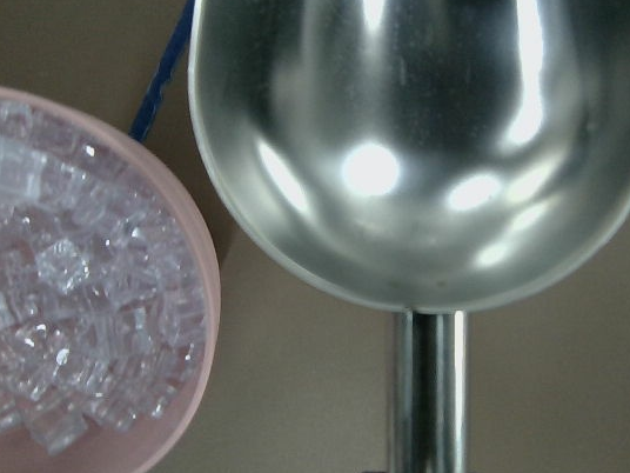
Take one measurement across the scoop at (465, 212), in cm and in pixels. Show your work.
Actual size ≈ 9.0 cm
Edge pixels: (232, 212), (627, 212)
Apparent size = 627 - 232 = 395 px
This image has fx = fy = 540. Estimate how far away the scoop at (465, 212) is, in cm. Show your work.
Distance = focal length × actual size / apparent size = 540 × 9.0 / 395 = 12.3 cm
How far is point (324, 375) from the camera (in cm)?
35.2
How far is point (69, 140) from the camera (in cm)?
25.0
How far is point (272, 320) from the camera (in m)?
0.344
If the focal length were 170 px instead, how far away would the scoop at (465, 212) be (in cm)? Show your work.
Distance = focal length × actual size / apparent size = 170 × 9.0 / 395 = 3.9 cm
